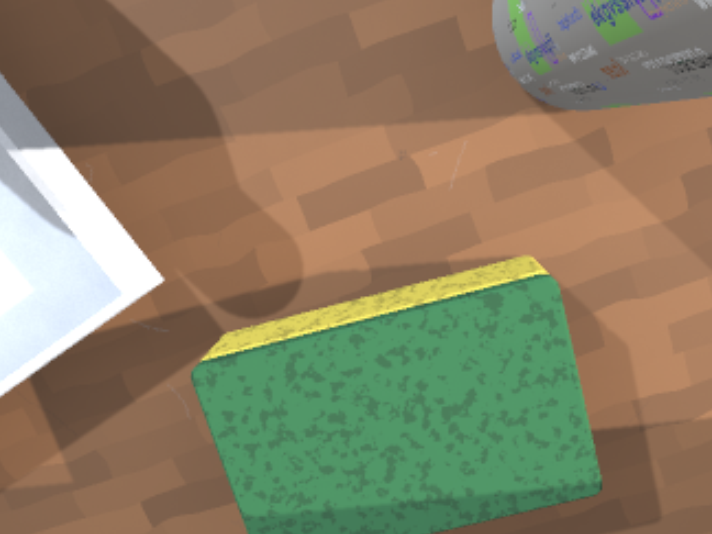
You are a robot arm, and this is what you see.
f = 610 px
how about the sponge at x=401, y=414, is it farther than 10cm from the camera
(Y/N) Y.
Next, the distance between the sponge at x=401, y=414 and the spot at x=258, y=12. About 11.9cm.
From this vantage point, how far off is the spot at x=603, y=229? About 18.0cm.
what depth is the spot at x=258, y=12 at About 17.5cm.
